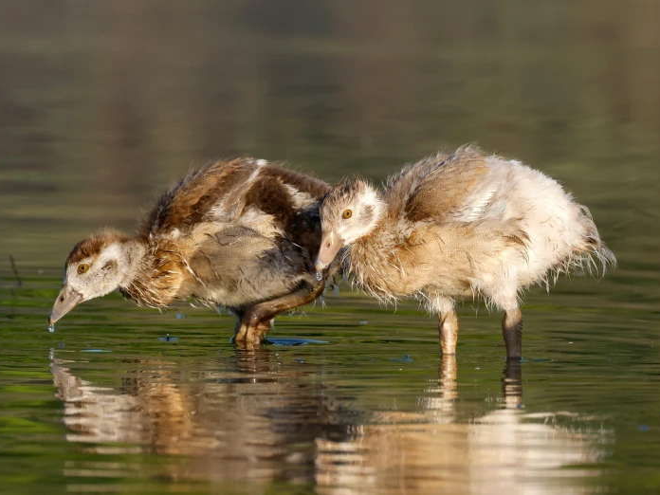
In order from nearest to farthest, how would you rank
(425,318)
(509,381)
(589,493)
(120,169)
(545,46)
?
(589,493) → (509,381) → (425,318) → (120,169) → (545,46)

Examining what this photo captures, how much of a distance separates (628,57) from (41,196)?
75.8ft

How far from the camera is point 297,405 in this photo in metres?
9.18

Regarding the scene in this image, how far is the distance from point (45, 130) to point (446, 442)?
20002 mm

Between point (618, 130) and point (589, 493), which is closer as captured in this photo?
point (589, 493)

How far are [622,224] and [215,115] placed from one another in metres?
12.6

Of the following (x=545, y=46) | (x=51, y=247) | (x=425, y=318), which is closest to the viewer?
(x=425, y=318)

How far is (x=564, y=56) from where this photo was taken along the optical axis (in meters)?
39.3

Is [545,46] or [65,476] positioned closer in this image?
[65,476]

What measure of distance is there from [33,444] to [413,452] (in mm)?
1987

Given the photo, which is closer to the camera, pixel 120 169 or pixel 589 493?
pixel 589 493

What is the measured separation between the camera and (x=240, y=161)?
39.8 ft

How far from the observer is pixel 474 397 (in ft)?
30.9

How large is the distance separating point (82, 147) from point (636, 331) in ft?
49.4

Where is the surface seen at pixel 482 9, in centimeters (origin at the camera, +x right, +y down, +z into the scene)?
(472, -739, 4878)

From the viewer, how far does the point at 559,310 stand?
12.7m

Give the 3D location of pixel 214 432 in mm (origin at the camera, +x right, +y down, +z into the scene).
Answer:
(-618, 994, 8438)

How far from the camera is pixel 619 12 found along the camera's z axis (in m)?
51.1

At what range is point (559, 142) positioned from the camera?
25215 mm

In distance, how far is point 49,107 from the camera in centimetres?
3022

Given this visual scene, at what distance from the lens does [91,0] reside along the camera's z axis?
54.2 m

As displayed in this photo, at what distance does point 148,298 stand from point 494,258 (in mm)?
2894

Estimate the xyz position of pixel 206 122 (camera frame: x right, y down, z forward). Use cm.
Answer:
(-216, -217, 2744)
